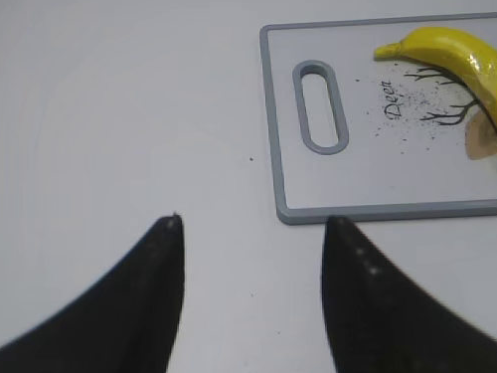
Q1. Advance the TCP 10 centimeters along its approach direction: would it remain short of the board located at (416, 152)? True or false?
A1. True

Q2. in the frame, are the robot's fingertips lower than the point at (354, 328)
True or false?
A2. False.

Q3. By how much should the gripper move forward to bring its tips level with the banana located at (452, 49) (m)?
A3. About 0.335 meters along the axis.

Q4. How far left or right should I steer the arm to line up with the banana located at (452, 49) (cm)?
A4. Best guess: 18.2 centimeters to the right.

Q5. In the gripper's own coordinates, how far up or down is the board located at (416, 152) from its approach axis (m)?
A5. Move the gripper 0.091 meters down.

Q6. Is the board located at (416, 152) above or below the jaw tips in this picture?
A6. The board located at (416, 152) appears above the jaw tips in the picture.

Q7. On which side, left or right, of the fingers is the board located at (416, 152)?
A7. The board located at (416, 152)? right.

